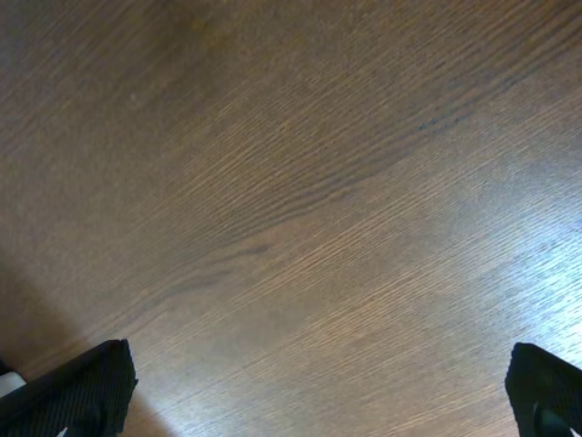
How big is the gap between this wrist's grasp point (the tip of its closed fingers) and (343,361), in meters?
0.229

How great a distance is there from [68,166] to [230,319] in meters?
0.171

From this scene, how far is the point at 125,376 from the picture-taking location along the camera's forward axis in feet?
0.315

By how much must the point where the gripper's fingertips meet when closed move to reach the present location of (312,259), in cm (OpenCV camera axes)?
(1.0, -0.5, 19.5)

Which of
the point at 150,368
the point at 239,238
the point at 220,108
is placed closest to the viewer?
the point at 220,108

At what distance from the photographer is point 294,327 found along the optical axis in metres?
0.308

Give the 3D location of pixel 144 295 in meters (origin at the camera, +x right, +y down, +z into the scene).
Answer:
(-0.118, 0.063, 0.327)

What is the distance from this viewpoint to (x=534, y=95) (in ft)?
0.761

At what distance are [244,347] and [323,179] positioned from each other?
153mm

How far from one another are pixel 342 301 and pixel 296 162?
0.359 feet

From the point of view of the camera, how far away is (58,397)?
72 millimetres

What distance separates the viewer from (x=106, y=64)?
0.926 ft

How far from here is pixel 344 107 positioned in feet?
0.843

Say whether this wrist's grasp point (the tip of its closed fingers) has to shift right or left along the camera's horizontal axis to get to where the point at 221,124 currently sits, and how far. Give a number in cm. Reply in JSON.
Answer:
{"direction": "left", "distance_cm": 5.4}

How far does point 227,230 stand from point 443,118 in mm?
170

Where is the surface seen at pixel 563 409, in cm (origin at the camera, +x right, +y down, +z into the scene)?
(5.1, 3.6, 7.1)

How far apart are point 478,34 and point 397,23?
1.95 inches

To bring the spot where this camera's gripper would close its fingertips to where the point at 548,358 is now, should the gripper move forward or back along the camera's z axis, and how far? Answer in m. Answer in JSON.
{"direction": "back", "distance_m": 0.017}

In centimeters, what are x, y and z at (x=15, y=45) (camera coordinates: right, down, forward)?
(-19.7, -12.4, 29.2)

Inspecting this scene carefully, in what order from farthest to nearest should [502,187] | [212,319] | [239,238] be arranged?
1. [212,319]
2. [239,238]
3. [502,187]

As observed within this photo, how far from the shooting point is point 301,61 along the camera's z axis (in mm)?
255

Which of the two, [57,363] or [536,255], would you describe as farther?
[57,363]

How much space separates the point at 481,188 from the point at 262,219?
0.153m

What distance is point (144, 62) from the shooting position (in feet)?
0.905

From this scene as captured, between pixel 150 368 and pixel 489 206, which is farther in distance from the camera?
pixel 150 368

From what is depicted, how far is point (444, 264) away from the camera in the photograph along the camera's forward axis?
0.890ft

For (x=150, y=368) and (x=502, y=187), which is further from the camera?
(x=150, y=368)
